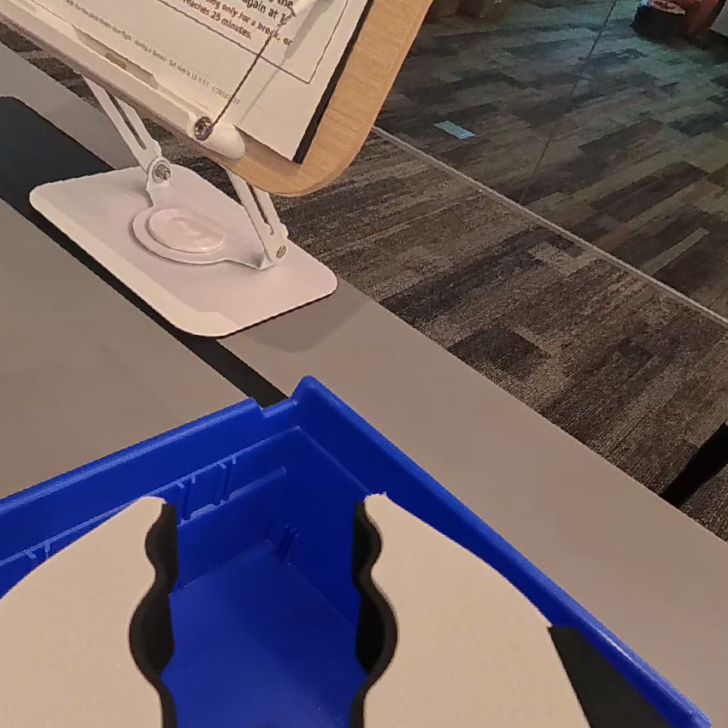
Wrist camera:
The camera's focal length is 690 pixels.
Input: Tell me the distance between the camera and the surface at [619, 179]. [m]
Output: 3.53 m
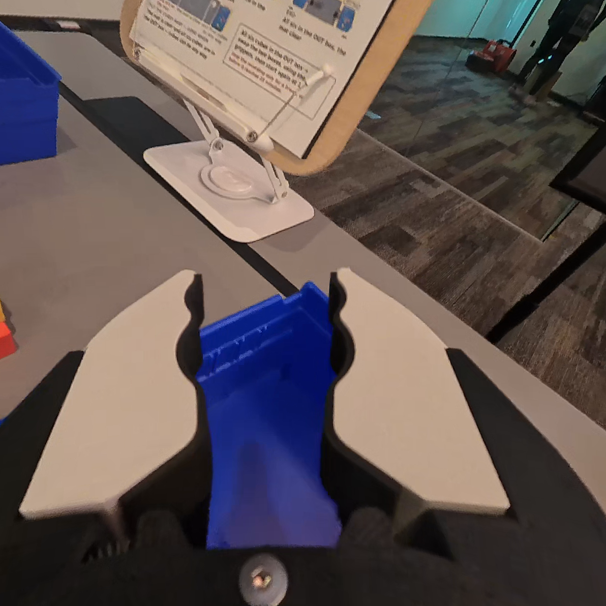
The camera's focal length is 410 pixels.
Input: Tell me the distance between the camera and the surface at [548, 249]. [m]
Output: 2.51 m
